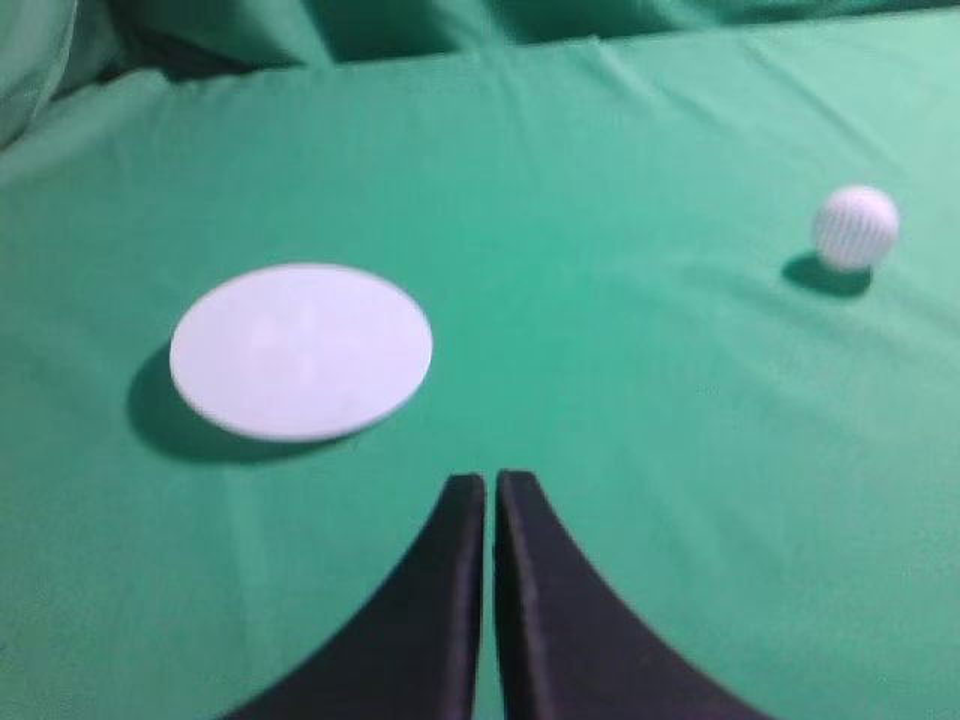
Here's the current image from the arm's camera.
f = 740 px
(1) Check: the ball lies to the left of the end effector?
A: Yes
B: No
Solution: B
(2) Give me the fingertip distance to the green table cloth located at x=591, y=209.
A: 28.8 inches
B: 13.7 inches
Solution: B
(3) Along the direction of approach, how far does the round white plate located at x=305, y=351 lie ahead of the tips?
A: 16.7 inches
B: 8.4 inches
C: 33.4 inches
Solution: B
(4) How far must the jaws travel forward to reach the level of the ball?
A: 4.8 inches
B: 9.7 inches
Solution: B
(5) Exercise: find the lateral displacement from the fingertips to the round white plate.
A: left 3.3 inches
B: right 3.3 inches
Solution: A
